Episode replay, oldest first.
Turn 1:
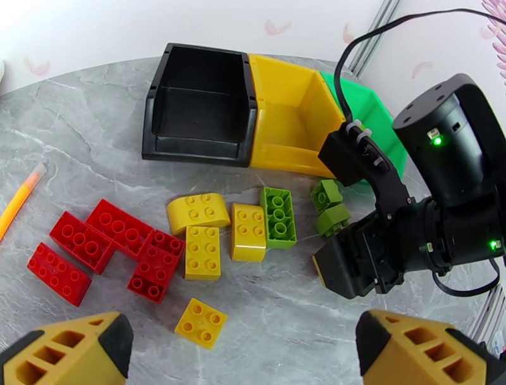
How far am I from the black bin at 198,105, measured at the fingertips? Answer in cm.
Approximately 34.5 cm.
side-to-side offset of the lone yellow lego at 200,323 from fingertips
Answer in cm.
My estimate is 3.6 cm to the left.
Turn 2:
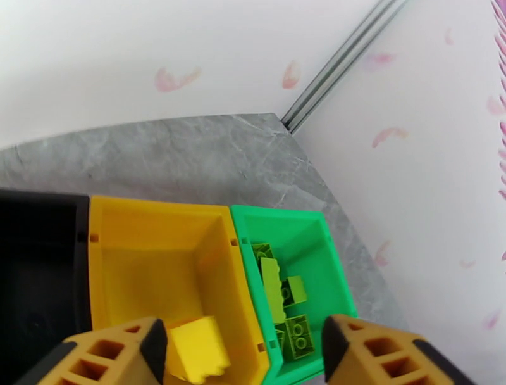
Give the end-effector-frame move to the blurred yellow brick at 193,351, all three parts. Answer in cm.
The move is 3.7 cm to the left, 7.8 cm down and 3.2 cm forward.
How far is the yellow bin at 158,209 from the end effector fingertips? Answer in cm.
13.6 cm from the fingertips.
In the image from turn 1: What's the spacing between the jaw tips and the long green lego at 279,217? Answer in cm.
About 20.2 cm straight-line.
